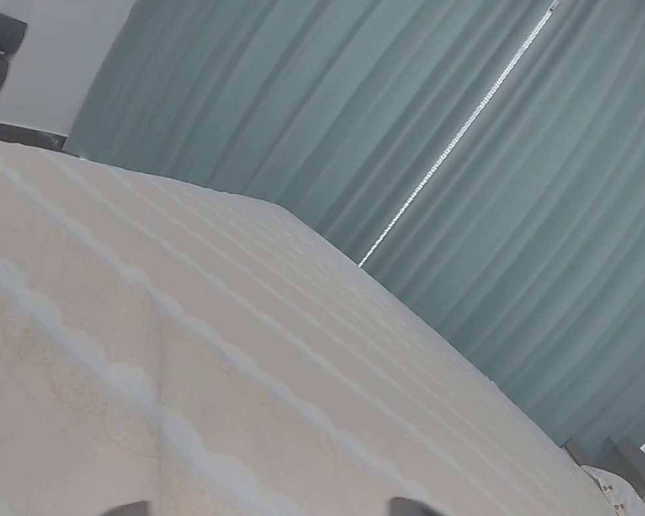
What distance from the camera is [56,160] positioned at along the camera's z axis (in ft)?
0.956

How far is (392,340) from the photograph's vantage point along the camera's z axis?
20.21 inches

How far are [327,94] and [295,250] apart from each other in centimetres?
99.8

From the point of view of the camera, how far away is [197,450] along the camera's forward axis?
0.377ft

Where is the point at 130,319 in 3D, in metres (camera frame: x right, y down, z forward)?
(-0.100, 0.029, 0.160)

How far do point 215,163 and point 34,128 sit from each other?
3.254 ft

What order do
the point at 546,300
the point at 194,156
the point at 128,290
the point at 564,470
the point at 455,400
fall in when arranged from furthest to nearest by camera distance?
the point at 194,156 > the point at 546,300 > the point at 564,470 > the point at 455,400 > the point at 128,290

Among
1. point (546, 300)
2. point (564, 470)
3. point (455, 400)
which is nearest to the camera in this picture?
point (455, 400)

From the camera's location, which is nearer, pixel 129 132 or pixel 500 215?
pixel 500 215

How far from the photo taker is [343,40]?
1.356 metres

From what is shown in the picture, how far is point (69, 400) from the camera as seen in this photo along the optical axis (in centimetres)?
9.5

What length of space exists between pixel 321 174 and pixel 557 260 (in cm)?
99.6

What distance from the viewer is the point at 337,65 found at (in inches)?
53.80

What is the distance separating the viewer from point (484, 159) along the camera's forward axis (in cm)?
128.8

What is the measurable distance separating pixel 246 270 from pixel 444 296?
114.3 centimetres

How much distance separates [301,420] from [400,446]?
99 mm

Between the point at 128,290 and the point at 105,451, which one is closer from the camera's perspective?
the point at 105,451

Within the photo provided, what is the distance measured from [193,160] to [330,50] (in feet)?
2.465

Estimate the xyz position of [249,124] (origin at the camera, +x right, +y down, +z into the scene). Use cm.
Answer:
(-29.6, -57.8, 144.3)

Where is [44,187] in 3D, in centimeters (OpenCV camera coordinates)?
(-21.5, -6.8, 22.3)

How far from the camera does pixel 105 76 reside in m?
1.528

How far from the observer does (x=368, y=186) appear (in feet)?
4.507

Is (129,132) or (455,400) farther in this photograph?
(129,132)
